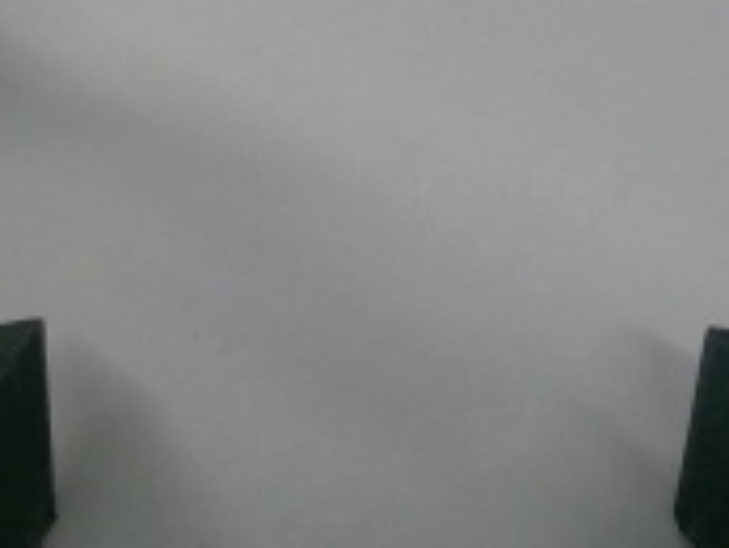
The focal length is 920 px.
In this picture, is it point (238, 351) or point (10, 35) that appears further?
point (10, 35)

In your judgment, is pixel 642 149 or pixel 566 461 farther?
pixel 642 149

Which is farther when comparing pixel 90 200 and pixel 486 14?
pixel 486 14

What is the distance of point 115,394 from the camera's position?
4.20 inches

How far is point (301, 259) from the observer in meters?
0.119

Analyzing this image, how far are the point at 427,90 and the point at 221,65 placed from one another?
31 mm

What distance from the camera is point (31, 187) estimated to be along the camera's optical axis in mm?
122

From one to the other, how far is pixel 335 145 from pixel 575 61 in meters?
0.040

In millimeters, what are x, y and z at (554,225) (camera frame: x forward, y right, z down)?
(125, 25, -6)

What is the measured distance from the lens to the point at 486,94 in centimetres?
13.7

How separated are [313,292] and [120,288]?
0.081ft

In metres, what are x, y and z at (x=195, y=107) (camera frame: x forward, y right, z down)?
(0.132, -0.025, -0.024)

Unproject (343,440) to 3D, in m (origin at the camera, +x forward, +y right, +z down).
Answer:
(0.106, -0.003, 0.019)

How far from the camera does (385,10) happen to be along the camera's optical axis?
14.5 cm

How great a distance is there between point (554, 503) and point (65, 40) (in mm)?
96

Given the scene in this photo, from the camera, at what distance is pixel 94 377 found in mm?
108

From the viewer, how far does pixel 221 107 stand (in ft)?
0.433

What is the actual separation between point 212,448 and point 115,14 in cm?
7.3

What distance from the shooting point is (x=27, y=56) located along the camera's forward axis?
0.441 feet

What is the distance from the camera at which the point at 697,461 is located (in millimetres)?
90
